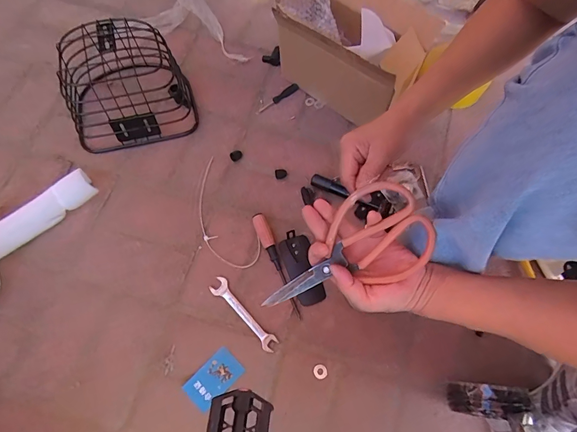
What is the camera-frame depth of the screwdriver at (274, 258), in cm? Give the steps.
Edge pixels: (255, 214), (301, 319)
Physical size across the line of sight ≈ 20.8 cm
Apparent size = √((301 - 255)² + (319 - 214)²) = 115 px
Focal length ≈ 360 px
Distance from the camera = focal length × physical size / apparent size = 360 × 20.8 / 115 = 65.1 cm
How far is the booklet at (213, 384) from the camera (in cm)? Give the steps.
Edge pixels: (235, 357), (191, 401)
Physical size across the line of sight ≈ 10.2 cm
Apparent size = √((235 - 191)² + (401 - 357)²) = 62 px
Distance from the camera = focal length × physical size / apparent size = 360 × 10.2 / 62 = 59.2 cm
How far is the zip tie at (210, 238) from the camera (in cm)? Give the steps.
Edge pixels: (204, 170), (255, 263)
Physical size across the line of sight ≈ 20.4 cm
Apparent size = √((255 - 204)² + (263 - 170)²) = 106 px
Distance from the camera = focal length × physical size / apparent size = 360 × 20.4 / 106 = 69.3 cm
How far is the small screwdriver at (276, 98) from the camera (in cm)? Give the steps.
Edge pixels: (257, 112), (297, 85)
Physical size across the line of sight ≈ 10.6 cm
Apparent size = √((297 - 257)² + (112 - 85)²) = 48 px
Distance from the camera = focal length × physical size / apparent size = 360 × 10.6 / 48 = 79.5 cm
